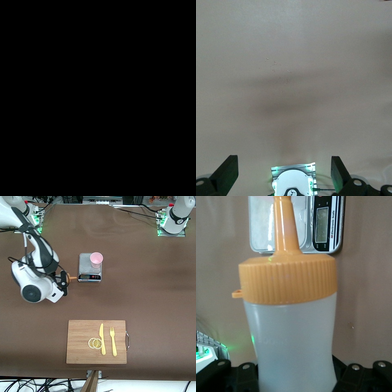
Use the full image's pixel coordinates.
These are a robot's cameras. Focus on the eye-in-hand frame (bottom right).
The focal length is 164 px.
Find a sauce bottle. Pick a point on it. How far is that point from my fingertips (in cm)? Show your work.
Where the fingertips would meet: at (306, 350), depth: about 16.4 cm
Sauce bottle: at (292, 346), depth: about 7.9 cm
Forward = object depth - fingertip depth = 7.9 - 16.4 = -8.5 cm
Right of the fingertips: about -0.1 cm
Down from the fingertips: about -3.3 cm
Straight-line distance = sqrt(forward^2 + right^2 + down^2) = sqrt((-8.5)^2 + (-0.1)^2 + (-3.3)^2) = 9.1 cm
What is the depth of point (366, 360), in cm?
27.5
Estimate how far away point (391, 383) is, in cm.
8.7
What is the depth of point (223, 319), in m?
0.510
